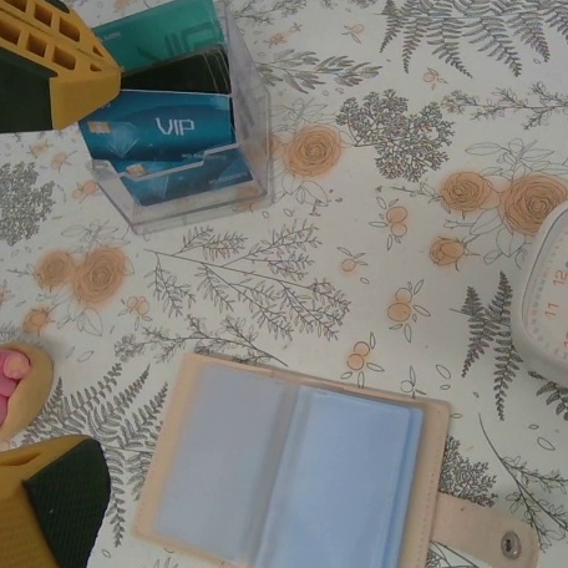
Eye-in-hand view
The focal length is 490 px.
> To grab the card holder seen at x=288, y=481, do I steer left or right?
left
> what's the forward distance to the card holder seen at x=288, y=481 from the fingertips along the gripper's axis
11.5 centimetres
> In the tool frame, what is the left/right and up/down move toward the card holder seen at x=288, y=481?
left: 3.0 centimetres, down: 13.6 centimetres
